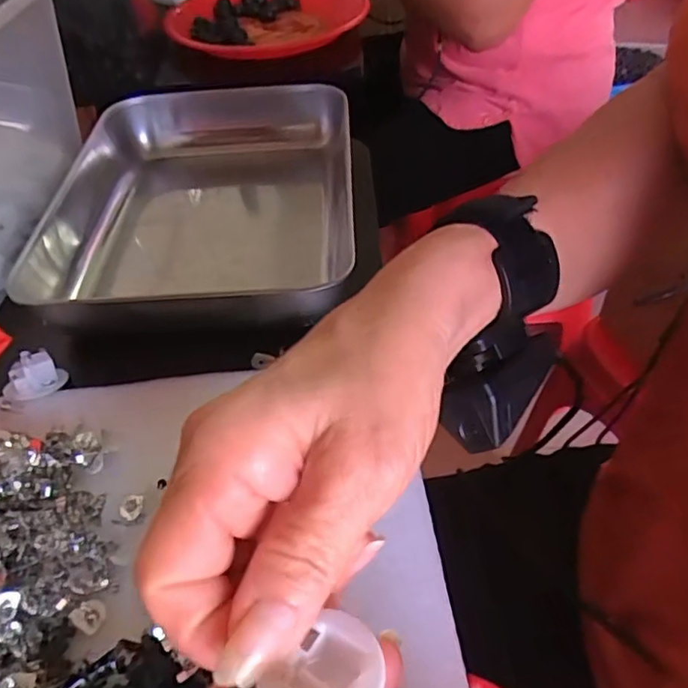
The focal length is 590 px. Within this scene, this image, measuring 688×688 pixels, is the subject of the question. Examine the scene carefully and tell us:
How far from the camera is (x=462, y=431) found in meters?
0.249

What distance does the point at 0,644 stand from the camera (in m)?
0.225

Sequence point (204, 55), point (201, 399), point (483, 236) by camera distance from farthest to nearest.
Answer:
point (204, 55) → point (201, 399) → point (483, 236)

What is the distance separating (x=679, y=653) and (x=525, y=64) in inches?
32.01

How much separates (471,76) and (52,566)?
34.13 inches

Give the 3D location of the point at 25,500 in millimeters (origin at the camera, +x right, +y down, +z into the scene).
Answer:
(-141, 69, 262)

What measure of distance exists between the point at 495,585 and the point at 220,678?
344mm

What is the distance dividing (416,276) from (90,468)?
0.625 ft

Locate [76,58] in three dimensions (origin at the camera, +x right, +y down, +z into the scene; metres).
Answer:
(-0.264, -0.282, 0.576)

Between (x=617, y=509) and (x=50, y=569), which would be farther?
(x=617, y=509)

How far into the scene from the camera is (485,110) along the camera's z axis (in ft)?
2.890

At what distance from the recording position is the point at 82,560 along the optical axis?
0.821ft

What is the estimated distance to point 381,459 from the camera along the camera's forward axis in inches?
6.23

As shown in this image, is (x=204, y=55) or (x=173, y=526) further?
(x=204, y=55)

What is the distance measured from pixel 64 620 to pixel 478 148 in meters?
1.001

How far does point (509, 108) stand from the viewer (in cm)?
89.5

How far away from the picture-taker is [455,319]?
200 mm

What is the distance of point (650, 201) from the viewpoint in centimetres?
27.1

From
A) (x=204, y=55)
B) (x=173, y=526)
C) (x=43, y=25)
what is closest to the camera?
(x=173, y=526)

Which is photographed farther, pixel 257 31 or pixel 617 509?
pixel 257 31

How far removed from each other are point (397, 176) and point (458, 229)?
0.815m

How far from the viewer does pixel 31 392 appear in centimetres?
32.3

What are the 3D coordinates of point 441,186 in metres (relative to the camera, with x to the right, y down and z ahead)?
(0.176, -0.286, 1.054)
